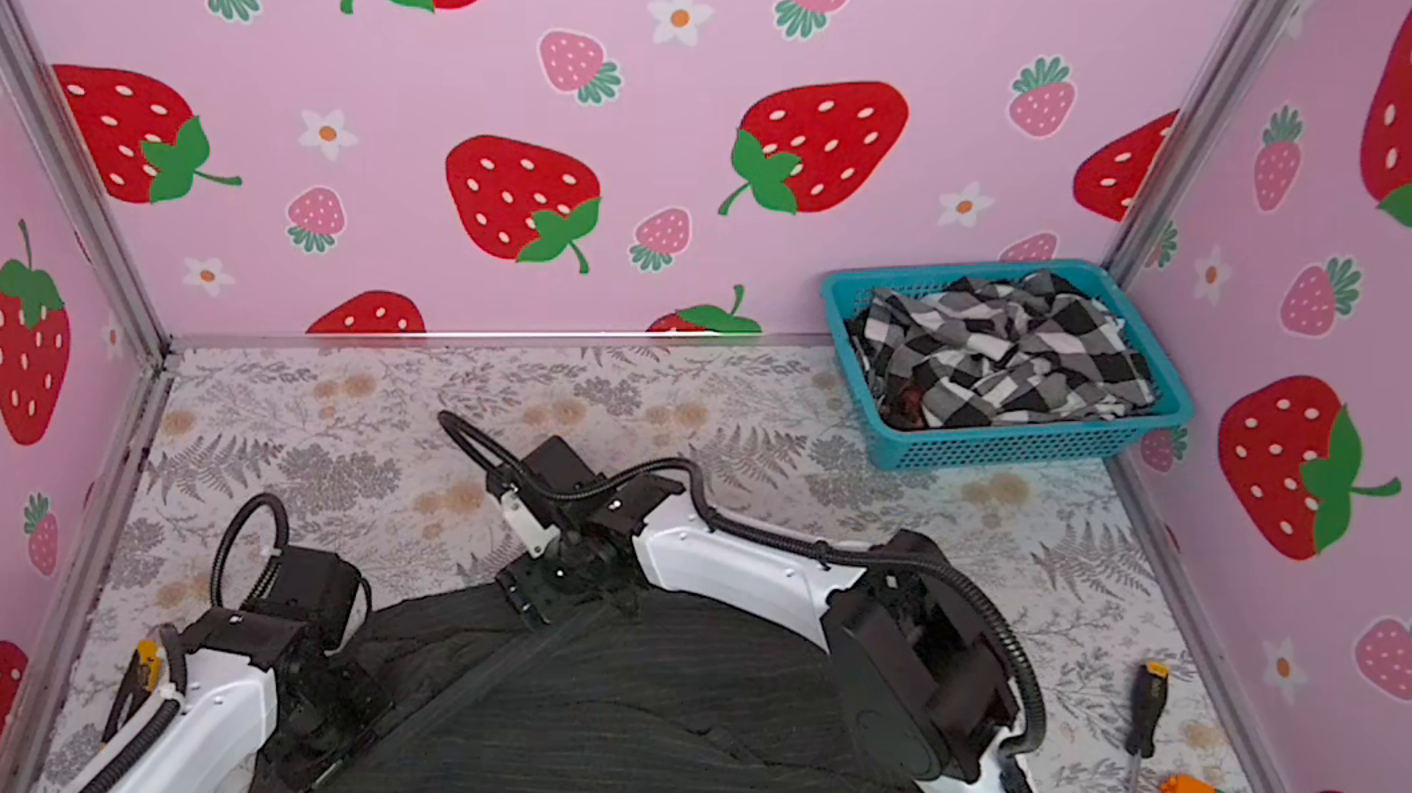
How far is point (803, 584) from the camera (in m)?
0.604
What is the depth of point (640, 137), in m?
1.059
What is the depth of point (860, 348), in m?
1.101
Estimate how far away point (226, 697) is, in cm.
56.4
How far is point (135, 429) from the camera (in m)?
1.211
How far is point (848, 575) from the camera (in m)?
0.593
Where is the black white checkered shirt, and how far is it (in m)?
(942, 356), 1.079 m
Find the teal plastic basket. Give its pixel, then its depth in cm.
(844, 291), 115.8 cm
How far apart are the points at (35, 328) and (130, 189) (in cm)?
19.3
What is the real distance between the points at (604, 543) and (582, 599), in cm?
17.1
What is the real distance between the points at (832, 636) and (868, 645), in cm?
2.1
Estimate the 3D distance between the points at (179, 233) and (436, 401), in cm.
35.5
